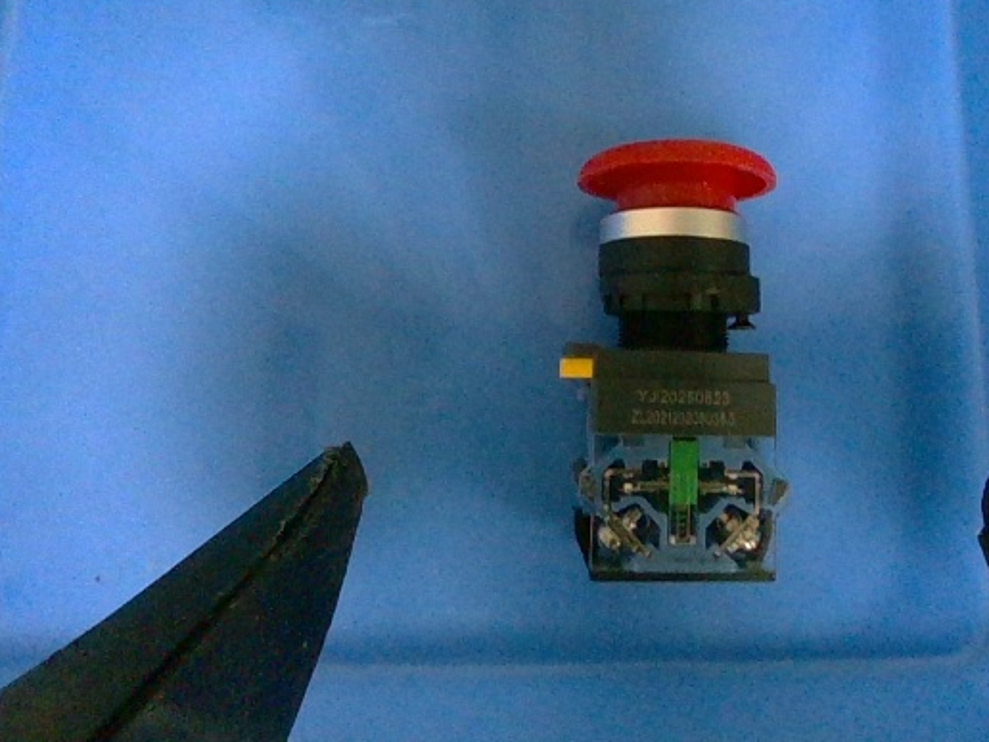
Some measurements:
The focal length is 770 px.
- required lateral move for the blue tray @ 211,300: left
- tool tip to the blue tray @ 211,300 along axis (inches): 2.4
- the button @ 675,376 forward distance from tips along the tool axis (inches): 1.1
